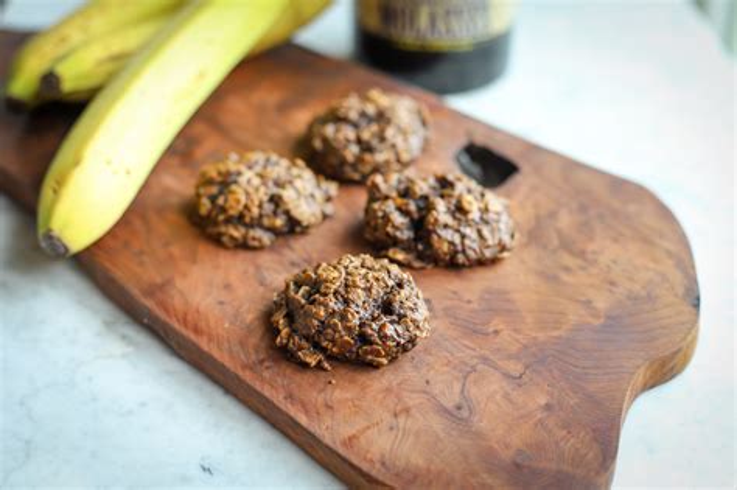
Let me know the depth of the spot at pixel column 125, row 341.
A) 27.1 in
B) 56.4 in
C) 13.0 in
A)

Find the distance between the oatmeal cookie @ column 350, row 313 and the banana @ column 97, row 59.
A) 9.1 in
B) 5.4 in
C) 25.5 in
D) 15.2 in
A)

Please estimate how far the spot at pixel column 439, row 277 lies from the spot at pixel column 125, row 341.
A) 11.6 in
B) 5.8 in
B)

